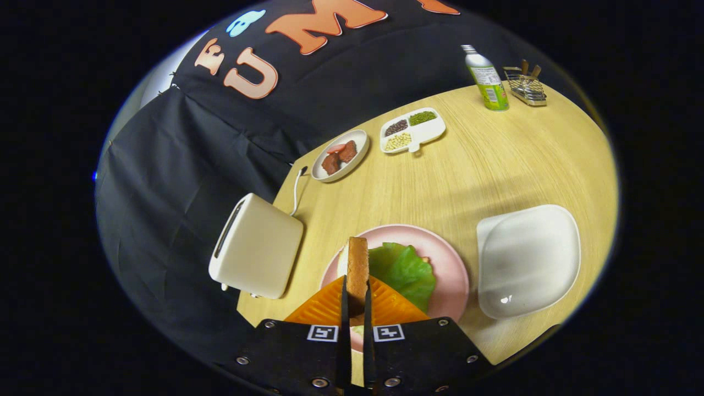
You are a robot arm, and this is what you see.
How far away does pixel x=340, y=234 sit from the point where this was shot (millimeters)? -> 341mm
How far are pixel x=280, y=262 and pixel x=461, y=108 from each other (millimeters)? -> 573mm
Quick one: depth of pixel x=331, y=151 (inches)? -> 19.9in
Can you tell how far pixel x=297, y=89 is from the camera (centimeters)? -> 59.5cm
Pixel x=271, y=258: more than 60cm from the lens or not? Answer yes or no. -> no
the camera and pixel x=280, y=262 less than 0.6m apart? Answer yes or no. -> yes
